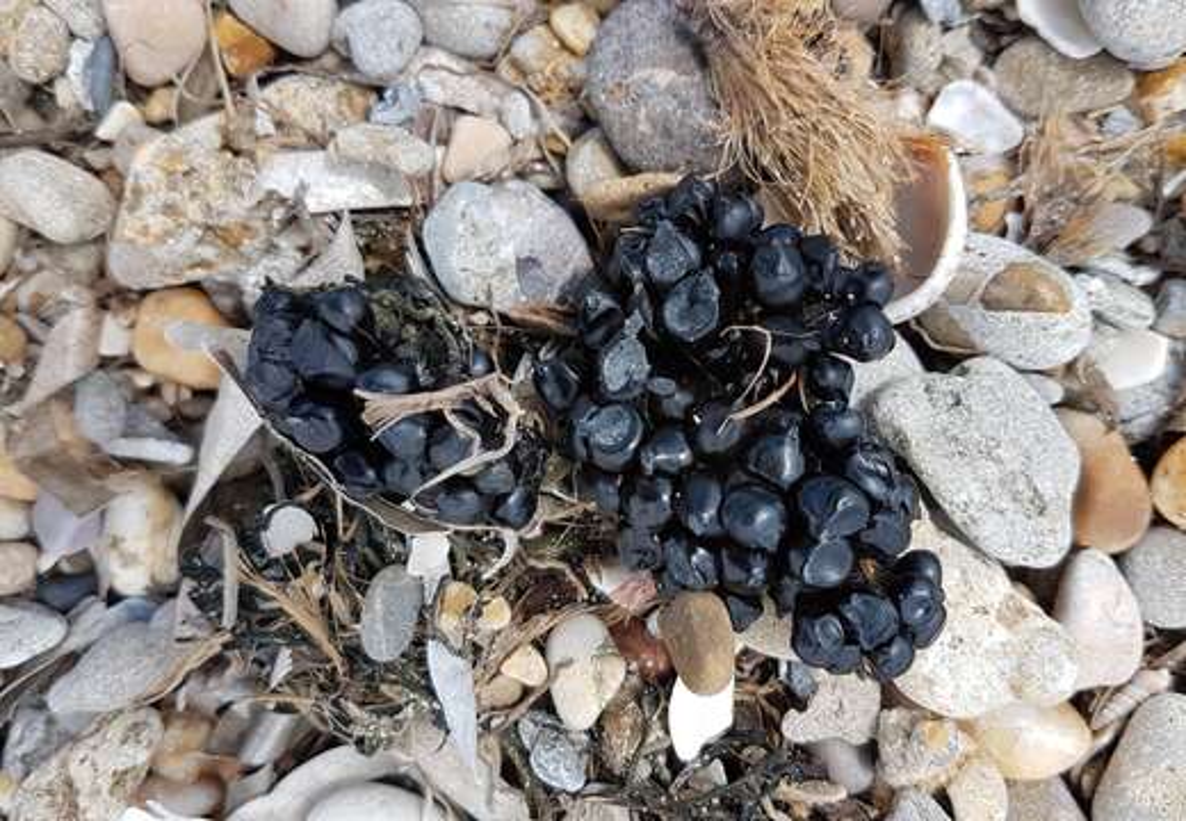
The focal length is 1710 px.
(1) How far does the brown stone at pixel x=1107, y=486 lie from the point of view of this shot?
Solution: ~35.4 cm
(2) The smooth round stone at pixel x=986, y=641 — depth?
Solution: ~34.0 cm
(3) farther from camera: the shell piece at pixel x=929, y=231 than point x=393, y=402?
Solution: Yes
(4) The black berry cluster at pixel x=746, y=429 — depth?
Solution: ~31.5 cm
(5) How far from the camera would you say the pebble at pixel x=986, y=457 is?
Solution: ~33.8 cm
